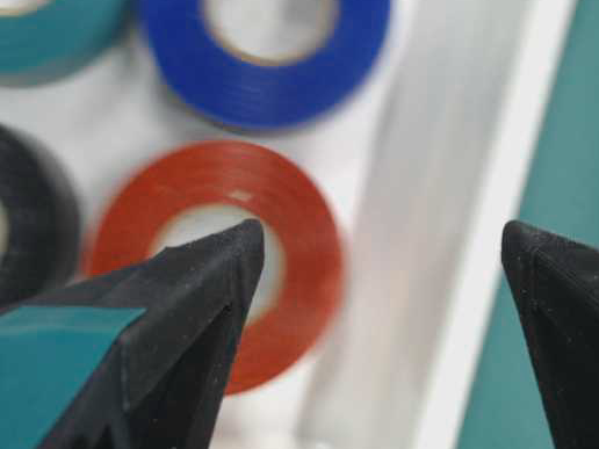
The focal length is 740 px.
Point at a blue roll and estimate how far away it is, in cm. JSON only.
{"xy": [244, 89], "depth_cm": 21.2}
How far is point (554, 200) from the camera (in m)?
0.23
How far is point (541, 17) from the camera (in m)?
0.19
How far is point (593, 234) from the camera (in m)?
0.23
